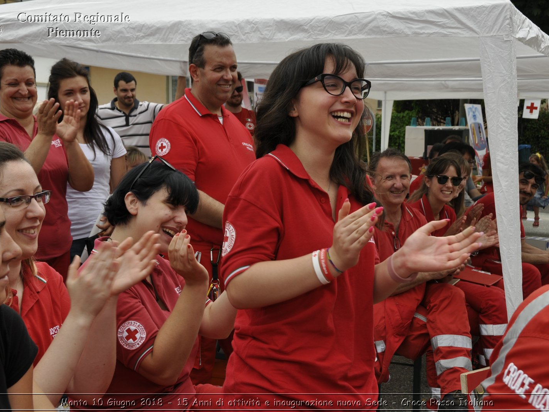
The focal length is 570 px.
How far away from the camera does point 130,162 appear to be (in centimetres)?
565

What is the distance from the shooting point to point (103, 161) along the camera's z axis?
433 centimetres

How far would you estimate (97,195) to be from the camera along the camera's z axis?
4230 mm

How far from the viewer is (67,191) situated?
4134 millimetres

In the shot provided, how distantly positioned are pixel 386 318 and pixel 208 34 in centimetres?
218

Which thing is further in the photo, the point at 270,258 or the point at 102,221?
the point at 102,221

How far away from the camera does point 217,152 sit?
11.2ft

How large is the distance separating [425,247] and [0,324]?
1223 mm

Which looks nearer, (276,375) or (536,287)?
(276,375)

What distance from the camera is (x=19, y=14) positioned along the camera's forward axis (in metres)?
5.01

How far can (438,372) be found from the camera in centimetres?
355

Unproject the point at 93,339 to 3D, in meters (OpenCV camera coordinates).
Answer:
(-0.57, 0.42, 1.82)

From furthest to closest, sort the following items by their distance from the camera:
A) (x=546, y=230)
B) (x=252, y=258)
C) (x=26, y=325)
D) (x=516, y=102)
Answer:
1. (x=546, y=230)
2. (x=516, y=102)
3. (x=26, y=325)
4. (x=252, y=258)

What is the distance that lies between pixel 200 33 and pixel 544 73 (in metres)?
3.75

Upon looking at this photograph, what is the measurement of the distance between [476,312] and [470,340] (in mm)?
588

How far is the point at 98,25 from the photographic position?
4.77 metres

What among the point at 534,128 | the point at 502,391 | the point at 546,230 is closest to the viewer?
the point at 502,391

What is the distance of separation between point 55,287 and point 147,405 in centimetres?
56

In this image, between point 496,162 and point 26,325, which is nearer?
point 26,325

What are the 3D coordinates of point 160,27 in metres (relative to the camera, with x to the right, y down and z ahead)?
(-0.93, -1.46, 4.69)

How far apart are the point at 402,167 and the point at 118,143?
7.32 feet

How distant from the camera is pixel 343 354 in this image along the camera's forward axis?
1703 millimetres

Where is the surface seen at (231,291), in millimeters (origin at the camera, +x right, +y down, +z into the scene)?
(-125, 249, 1674)
